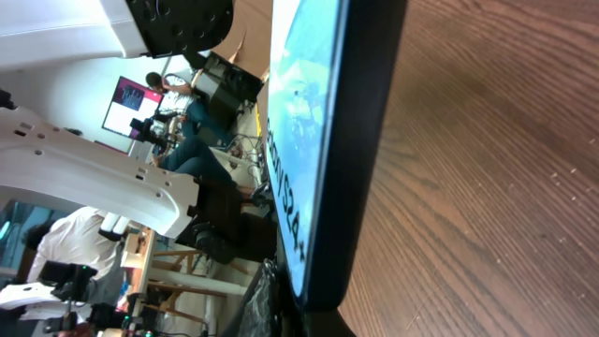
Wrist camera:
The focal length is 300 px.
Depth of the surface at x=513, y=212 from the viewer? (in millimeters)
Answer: Roughly 229 millimeters from the viewpoint.
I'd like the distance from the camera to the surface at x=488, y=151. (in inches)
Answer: That's 10.3 inches.
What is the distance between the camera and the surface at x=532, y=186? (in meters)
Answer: Roughly 0.225 meters.
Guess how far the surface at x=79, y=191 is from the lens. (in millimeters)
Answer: The camera is 297 millimeters from the surface at x=79, y=191.
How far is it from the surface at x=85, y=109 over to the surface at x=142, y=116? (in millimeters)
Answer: Estimated: 620 millimeters.
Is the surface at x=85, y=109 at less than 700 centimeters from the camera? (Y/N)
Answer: Y
